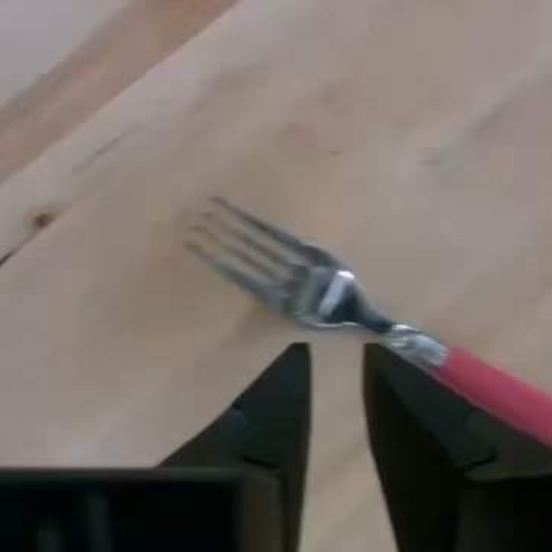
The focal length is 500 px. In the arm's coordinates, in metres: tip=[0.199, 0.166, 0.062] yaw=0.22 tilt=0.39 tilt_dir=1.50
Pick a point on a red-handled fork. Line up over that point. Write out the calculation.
Red-handled fork: at (281, 267)
Where the gripper would land: (302, 338)
Offset right in the image ~ -0.008 m
Offset up in the image ~ 0.025 m
Image right, in the arm's axes = (cos(yaw), sin(yaw)) = (cos(0.22), sin(0.22)) = (0.976, 0.218)
Image up, in the arm's axes = (-sin(yaw), cos(yaw)) = (-0.218, 0.976)
Move = offset right * image right + offset up * image up = -0.008 * (0.976, 0.218) + 0.025 * (-0.218, 0.976) = (-0.013, 0.023) m
Target = tip + move = (0.199, 0.166) + (-0.013, 0.023) = (0.186, 0.189) m
Length of the move = sqrt((-0.013)**2 + 0.023**2) = 0.026 m
Lined up to begin with (within 0.02 m)? 0.026 >= 0.02, so no
